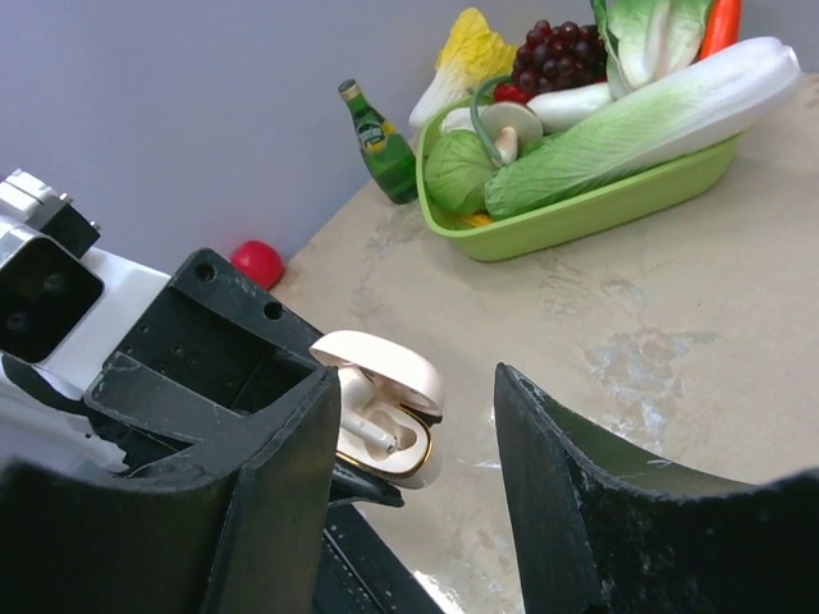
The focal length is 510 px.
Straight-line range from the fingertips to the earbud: 26 millimeters.
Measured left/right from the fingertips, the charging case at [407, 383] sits 2 millimeters left.
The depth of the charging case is 156 millimeters.
